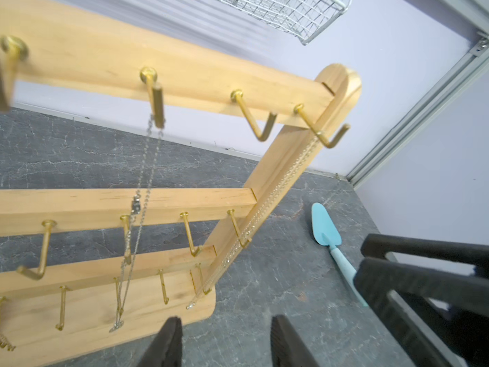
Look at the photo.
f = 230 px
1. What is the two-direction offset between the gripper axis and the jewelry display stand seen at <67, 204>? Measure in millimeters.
Left 88mm, then up 25mm
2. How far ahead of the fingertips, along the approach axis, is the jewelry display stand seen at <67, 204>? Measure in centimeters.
5.4cm
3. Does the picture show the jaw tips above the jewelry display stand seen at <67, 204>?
No
